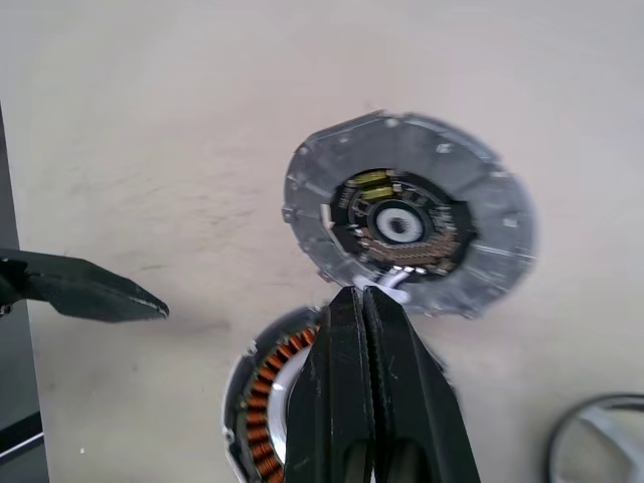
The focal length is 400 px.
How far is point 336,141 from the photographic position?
0.424 ft

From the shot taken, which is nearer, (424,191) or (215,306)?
(424,191)

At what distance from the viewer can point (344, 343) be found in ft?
0.24

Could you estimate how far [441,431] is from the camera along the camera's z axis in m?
0.06

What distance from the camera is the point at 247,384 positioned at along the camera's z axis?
15.7 cm

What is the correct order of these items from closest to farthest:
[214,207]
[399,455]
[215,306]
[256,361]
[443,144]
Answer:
[399,455] < [443,144] < [256,361] < [215,306] < [214,207]

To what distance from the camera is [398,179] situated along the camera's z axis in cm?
13.3

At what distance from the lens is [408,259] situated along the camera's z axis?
155 mm

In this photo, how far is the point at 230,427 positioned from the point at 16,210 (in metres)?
0.23

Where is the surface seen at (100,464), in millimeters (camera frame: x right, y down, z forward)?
(-91, 93, 164)

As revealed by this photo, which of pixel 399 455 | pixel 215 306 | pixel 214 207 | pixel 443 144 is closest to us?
pixel 399 455

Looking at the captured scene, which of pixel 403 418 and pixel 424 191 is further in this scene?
pixel 424 191

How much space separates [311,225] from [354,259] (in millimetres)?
23

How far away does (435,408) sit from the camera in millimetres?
66

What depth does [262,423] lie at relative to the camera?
0.15m

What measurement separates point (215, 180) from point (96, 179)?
0.09m

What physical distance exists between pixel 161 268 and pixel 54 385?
0.252 feet

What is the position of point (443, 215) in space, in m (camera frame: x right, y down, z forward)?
(0.043, -0.009, 0.136)

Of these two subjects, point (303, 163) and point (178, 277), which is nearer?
point (303, 163)

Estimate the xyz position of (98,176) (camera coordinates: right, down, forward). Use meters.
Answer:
(-0.162, -0.048, 0.290)

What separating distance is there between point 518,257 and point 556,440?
9.7 centimetres

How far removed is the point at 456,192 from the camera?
0.13 metres
